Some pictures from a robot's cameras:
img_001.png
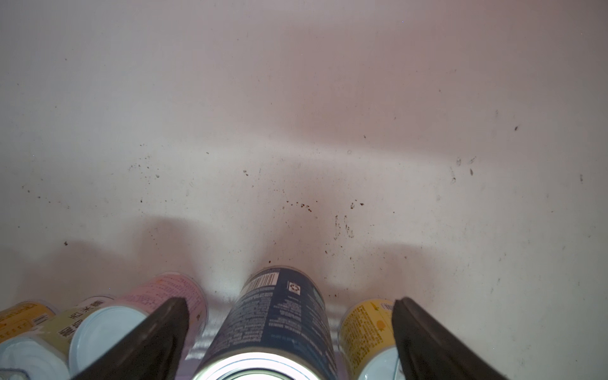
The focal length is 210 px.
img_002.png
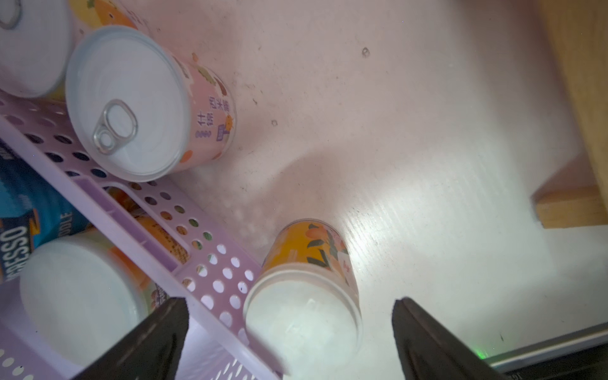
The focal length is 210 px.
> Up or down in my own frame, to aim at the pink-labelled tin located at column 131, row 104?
up
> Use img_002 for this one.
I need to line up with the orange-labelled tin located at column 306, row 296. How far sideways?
0.006 metres to the right
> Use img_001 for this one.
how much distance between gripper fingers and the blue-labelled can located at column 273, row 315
roughly 0.041 metres
